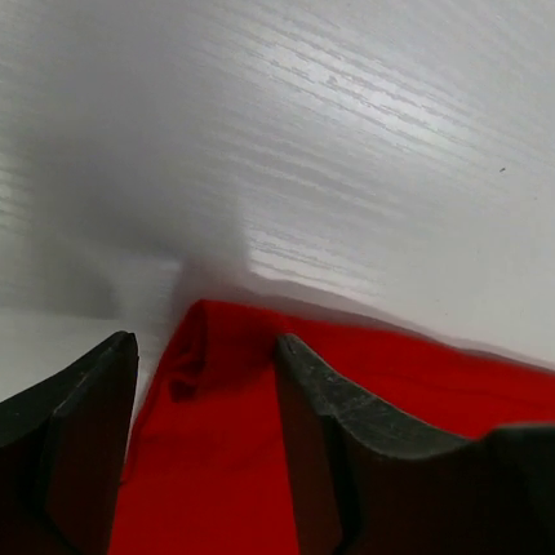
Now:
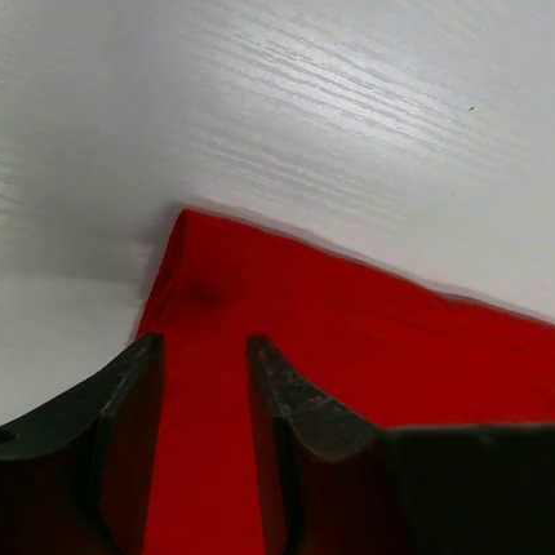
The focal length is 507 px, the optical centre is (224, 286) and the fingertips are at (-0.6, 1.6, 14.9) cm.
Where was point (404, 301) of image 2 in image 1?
[421, 357]
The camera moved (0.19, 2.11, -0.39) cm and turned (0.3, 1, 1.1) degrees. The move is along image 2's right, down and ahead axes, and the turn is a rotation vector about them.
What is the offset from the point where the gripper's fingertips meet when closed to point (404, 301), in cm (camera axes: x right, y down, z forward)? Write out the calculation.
Same point in image 1: (421, 357)
Lens distortion: small
With the camera's turn undone = (421, 357) rotated by (-0.3, -1, -1.1) degrees = (412, 356)
Shift in y = 356 − 301 = 55 px
Pixels from centre = 356 − 286 = 70 px
Depth = (focal length × move down − pixels from centre × move ahead) ÷ shift = (507 × 2.11 − 70 × (-0.39)) ÷ 55 = (1069.77 − (-27.3)) ÷ 55 = 1097.07 ÷ 55 = 19.9 cm
Right of the camera = (x − centre x) × depth ÷ focal length = (404 − 224) × 19.9 ÷ 507 = 7.1 cm
Down from the camera = (y − centre y) × depth ÷ focal length = (301 − 286) × 19.9 ÷ 507 = 0.6 cm
Offset = (right, down, depth) − fingertips = (7.1, 0.6, 19.9) − (-0.6, 1.6, 14.9) = (7.7, -1.0, 5.0) cm
If I closed now, would that point be between the fingertips? no
